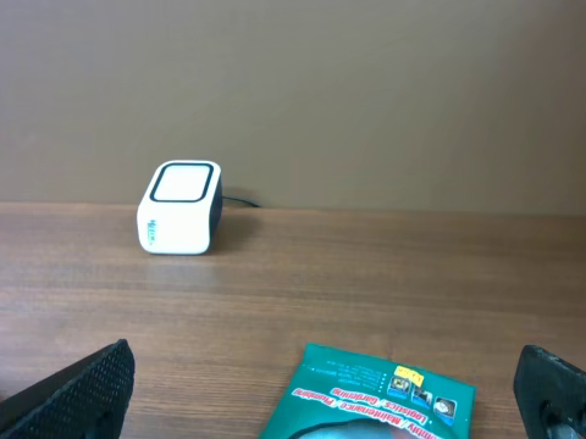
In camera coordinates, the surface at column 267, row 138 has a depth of 598 mm.
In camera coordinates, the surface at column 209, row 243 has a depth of 513 mm.
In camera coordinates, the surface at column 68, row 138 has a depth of 628 mm.
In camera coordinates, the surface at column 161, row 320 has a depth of 404 mm.
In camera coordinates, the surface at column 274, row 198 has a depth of 639 mm.
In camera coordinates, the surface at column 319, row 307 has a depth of 414 mm.
